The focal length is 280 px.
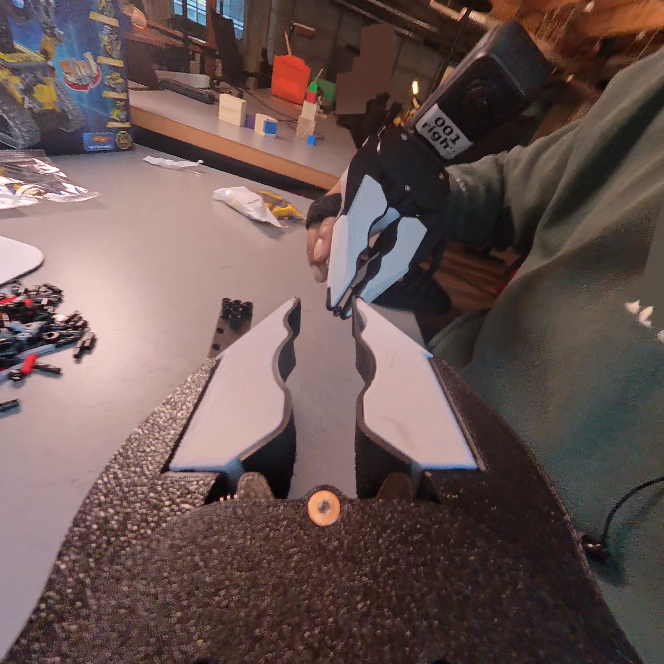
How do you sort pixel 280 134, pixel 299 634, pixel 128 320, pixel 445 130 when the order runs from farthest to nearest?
pixel 280 134 → pixel 128 320 → pixel 445 130 → pixel 299 634

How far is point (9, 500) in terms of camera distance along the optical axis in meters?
0.145

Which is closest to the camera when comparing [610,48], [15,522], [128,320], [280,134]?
[15,522]

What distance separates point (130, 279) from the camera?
28.9cm

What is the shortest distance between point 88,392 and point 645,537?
0.341 meters

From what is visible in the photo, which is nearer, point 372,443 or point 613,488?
point 372,443

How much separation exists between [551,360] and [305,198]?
1.942 feet

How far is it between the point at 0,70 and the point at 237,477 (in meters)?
0.589

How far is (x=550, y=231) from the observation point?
27.7 cm

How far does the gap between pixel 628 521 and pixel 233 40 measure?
3.757 m

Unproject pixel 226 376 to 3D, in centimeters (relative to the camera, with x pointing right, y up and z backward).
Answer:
(-3.3, -1.4, -8.8)

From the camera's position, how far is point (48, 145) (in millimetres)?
418

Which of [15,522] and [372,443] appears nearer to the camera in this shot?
[372,443]

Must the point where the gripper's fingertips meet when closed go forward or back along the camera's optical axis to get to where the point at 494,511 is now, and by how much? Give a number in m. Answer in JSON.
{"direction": "back", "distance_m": 0.097}

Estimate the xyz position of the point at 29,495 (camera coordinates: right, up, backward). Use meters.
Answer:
(-0.161, -0.087, -0.149)

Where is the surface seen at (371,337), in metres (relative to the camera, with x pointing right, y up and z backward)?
(0.015, -0.002, -0.107)

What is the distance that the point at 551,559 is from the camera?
49mm

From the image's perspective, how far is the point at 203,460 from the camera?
0.064 meters

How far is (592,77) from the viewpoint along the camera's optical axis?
4738mm

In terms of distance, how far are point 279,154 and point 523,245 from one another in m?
0.515

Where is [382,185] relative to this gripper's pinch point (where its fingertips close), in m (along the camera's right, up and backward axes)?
(0.039, 0.098, -0.061)

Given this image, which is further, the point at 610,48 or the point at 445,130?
the point at 610,48

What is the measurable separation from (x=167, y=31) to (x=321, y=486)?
5283 mm

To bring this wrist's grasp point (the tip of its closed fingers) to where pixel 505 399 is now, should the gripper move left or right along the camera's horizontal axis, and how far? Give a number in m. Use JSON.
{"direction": "right", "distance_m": 0.137}

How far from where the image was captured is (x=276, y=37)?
470.5 centimetres

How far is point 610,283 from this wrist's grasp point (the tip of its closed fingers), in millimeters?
200

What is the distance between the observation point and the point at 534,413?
7.89 inches
